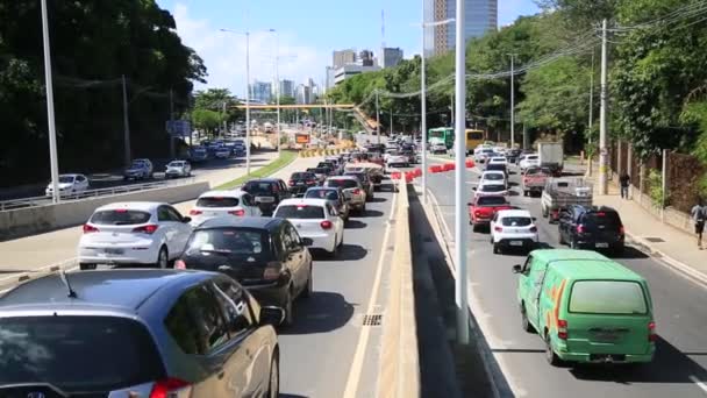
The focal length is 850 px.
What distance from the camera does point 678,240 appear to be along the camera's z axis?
101 feet

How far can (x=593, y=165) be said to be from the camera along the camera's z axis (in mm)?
75562

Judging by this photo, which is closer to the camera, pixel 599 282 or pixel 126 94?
pixel 599 282

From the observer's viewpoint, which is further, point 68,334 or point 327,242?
point 327,242

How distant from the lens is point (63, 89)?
63469 millimetres

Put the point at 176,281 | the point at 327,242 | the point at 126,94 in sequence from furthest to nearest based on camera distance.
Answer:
the point at 126,94
the point at 327,242
the point at 176,281

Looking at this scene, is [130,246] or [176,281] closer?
[176,281]

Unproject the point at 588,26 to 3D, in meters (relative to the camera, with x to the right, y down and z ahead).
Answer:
(17.65, -12.94, 63.44)

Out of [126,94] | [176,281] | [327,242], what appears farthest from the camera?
[126,94]

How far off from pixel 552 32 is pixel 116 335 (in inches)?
2596

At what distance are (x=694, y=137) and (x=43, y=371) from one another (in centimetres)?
3934

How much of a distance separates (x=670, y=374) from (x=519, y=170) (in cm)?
6471

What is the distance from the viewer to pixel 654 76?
39344 millimetres

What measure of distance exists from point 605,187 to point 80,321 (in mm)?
47405

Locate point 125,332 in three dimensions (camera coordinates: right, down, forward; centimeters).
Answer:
(-139, 81, 514)

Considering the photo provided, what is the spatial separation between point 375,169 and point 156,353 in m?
52.6

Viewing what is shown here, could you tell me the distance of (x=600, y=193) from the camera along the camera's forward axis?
49.4 metres

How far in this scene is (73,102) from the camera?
6581cm

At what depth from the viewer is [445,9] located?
4159 cm

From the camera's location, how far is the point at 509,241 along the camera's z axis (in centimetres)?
2692

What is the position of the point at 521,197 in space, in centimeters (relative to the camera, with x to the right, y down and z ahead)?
(1016, -11, 5119)

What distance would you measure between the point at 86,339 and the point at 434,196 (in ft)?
154

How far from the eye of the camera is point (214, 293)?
261 inches
